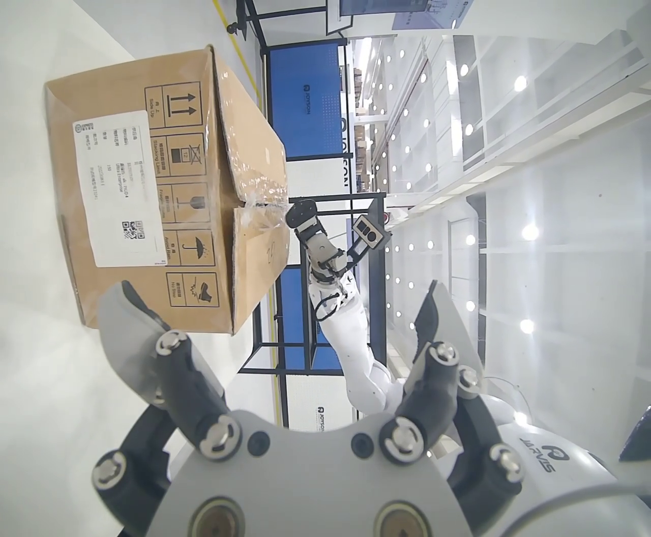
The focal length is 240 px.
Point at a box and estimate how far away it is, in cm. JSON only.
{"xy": [153, 193], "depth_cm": 20.2}
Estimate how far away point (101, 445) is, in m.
0.248
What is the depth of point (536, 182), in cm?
362.8
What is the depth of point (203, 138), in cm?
18.7
